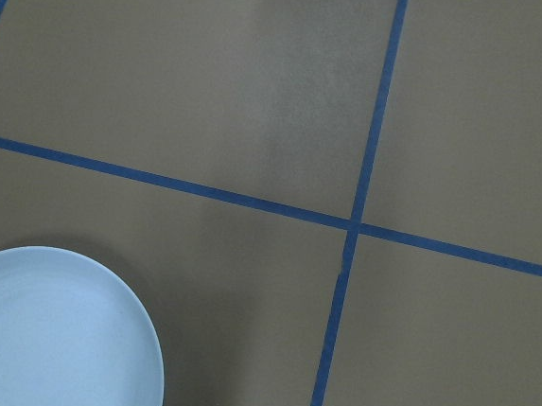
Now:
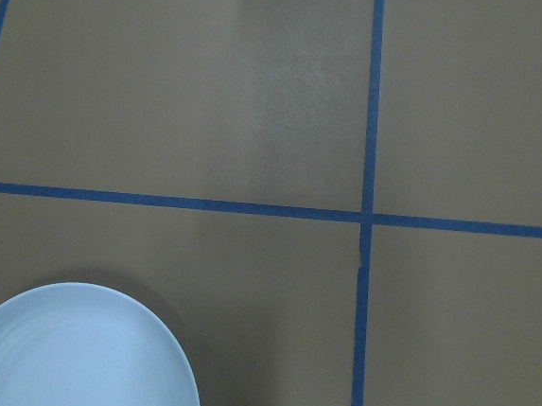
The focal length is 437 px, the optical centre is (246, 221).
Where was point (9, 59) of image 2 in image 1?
[20, 11]
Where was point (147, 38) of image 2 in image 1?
[163, 12]
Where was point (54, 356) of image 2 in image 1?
[26, 317]
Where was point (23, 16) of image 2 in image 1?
out of view
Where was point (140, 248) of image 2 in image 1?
[127, 223]
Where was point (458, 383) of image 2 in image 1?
[416, 399]
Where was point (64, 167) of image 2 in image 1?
[62, 131]
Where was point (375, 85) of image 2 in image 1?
[382, 96]
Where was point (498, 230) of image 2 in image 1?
[479, 257]
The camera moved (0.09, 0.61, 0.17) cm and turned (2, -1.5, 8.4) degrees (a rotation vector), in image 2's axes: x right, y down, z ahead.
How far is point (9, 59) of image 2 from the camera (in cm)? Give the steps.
Same point in image 1: (20, 11)
Lens distortion: small
Without the rotation = (20, 11) rotated by (-2, 1.5, -8.4) degrees = (11, 65)
Parallax in y = 65 − 59 = 6 px, too small to triangulate
Estimated depth ≈ 46.1 cm
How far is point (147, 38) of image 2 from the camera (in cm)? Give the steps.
Same point in image 1: (163, 12)
Lens distortion: small
Without the rotation = (163, 12) rotated by (-2, 1.5, -8.4) degrees = (148, 45)
Parallax in y = 45 − 38 = 7 px, too small to triangulate
Estimated depth ≈ 45.3 cm
